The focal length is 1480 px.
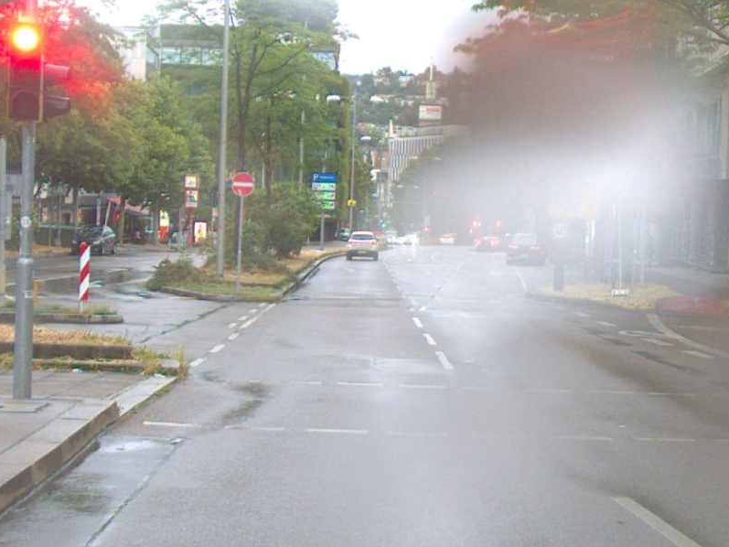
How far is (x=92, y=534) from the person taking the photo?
7968 millimetres

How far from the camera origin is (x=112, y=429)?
1191 cm

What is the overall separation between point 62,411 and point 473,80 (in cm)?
3116

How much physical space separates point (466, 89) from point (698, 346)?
716 inches

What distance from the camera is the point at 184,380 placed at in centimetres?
1666

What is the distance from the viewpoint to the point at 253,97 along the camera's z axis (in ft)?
190

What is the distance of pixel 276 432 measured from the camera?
12.3 metres

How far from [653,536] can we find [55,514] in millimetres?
3430

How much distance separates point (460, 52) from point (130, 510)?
39537 millimetres

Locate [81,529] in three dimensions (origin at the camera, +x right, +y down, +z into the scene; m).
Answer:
(-1.53, 1.32, 8.04)

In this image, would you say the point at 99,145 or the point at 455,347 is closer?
the point at 455,347

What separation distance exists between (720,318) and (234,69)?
22829mm

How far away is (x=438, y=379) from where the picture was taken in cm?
1730

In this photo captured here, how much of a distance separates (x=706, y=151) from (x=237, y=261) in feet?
91.9

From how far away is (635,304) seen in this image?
37.4 m

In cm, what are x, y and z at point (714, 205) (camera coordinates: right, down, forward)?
(1752, -322, 7334)

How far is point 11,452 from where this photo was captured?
9876mm

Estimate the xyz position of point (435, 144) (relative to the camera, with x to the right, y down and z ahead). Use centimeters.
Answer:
(202, -350, 4170)

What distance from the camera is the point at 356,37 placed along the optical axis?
158 feet
